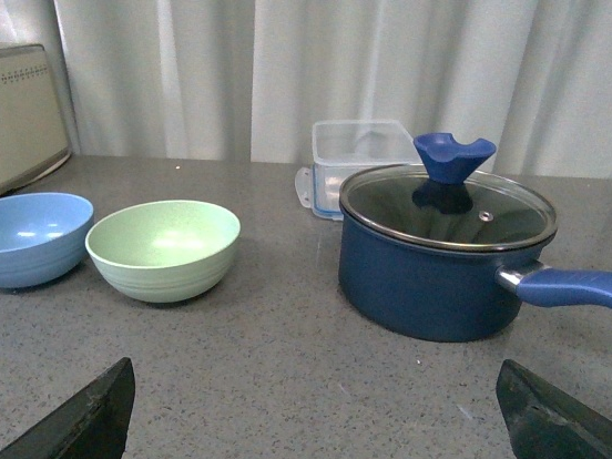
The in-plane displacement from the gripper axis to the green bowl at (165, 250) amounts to 11.5cm to the left and 13.3cm down.
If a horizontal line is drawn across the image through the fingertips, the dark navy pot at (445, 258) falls above it.
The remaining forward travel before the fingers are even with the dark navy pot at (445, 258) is 19.0cm.
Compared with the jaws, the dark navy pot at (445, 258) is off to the right.
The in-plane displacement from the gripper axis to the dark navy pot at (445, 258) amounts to 11.1cm to the right and 7.4cm down.
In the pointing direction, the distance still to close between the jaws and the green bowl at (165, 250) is 31.8cm.
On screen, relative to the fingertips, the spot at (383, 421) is lower.
